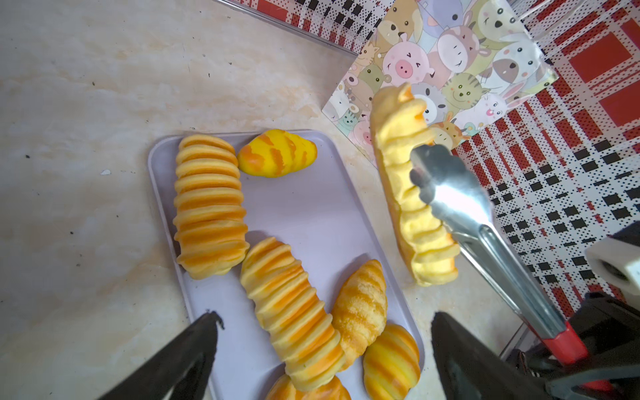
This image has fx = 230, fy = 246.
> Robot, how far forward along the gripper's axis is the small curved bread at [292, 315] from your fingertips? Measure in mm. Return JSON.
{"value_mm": 87}
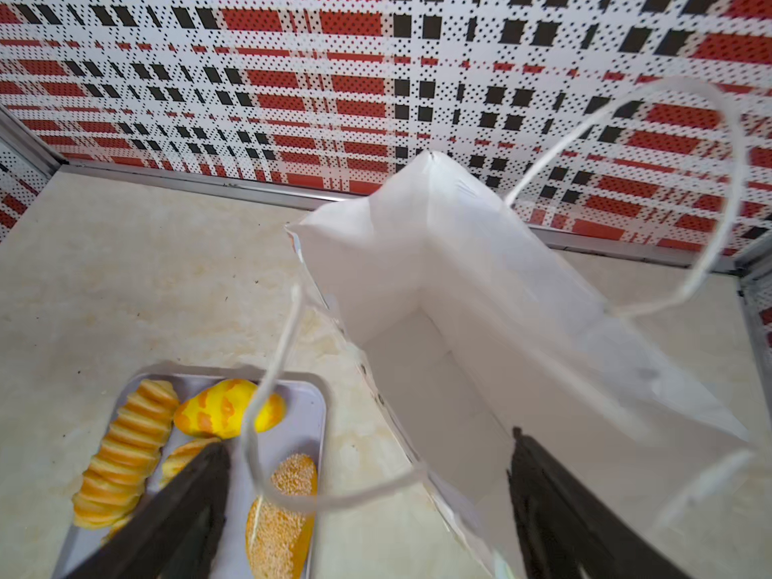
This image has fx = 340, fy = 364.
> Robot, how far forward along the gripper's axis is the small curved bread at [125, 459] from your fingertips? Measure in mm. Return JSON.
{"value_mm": 185}
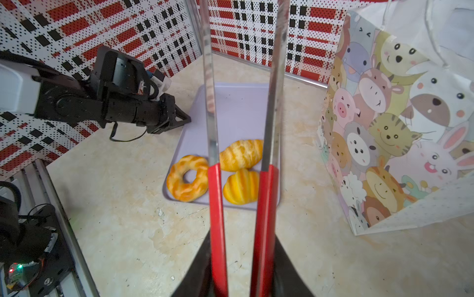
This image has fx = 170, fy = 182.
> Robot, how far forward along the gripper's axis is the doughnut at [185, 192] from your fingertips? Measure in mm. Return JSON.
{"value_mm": 222}
